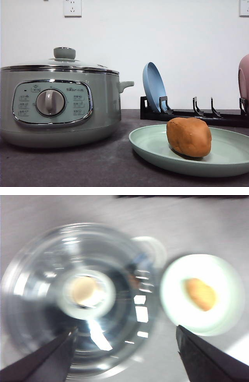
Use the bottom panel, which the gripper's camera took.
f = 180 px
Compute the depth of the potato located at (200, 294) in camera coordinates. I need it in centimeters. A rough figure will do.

About 41 centimeters.

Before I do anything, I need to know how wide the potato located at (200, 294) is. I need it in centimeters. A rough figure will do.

About 5 centimeters.

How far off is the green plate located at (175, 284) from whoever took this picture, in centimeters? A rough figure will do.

46 centimeters, roughly.

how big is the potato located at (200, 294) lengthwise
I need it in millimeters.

Roughly 88 millimeters.

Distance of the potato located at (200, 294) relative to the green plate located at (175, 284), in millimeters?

Around 73 millimeters.

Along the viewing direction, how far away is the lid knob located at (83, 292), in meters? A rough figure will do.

That's 0.23 meters.

